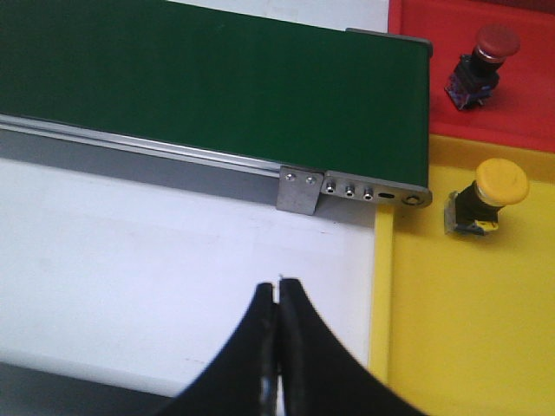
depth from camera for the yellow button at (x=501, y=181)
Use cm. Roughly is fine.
31 cm.
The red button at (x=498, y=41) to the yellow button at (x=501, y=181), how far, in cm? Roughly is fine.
14 cm.
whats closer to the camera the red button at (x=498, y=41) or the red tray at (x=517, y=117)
The red button.
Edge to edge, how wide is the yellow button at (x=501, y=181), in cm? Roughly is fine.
4 cm.
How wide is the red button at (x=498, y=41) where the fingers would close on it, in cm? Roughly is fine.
4 cm.
